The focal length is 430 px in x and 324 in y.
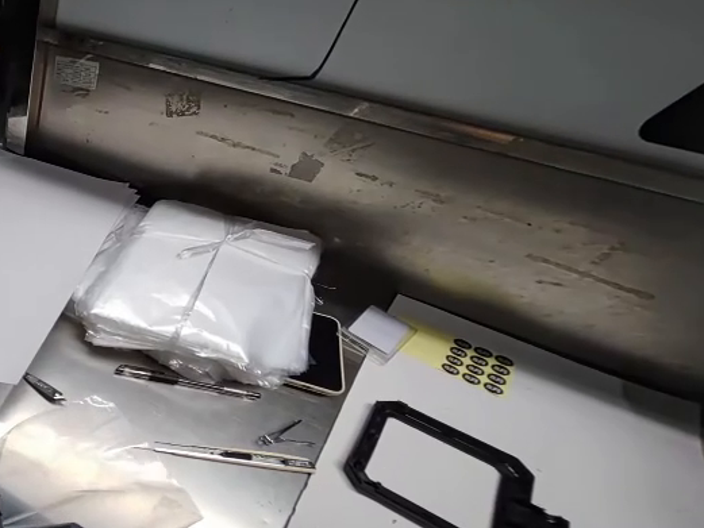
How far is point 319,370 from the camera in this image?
547 millimetres

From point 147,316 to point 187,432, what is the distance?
154 mm

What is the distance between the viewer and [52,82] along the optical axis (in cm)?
57.2

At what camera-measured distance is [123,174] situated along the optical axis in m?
0.655

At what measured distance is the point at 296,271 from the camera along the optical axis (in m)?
0.572

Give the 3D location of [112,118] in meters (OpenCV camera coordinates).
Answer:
(-0.275, -0.289, 0.606)

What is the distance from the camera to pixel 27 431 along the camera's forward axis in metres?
0.300

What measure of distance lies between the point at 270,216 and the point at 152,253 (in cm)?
24.8

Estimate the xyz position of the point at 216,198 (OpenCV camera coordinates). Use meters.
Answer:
(-0.154, -0.138, 0.695)

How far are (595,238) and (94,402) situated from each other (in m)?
0.552

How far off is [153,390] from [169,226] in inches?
10.41

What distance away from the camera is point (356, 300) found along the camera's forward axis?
2.339ft

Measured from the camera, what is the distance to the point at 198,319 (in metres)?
0.441

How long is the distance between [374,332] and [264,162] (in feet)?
1.026

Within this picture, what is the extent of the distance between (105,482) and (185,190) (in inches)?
21.34

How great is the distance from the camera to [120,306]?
16.34 inches

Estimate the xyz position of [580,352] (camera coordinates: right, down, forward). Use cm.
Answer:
(24.4, 15.3, 81.3)

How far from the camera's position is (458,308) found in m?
0.776
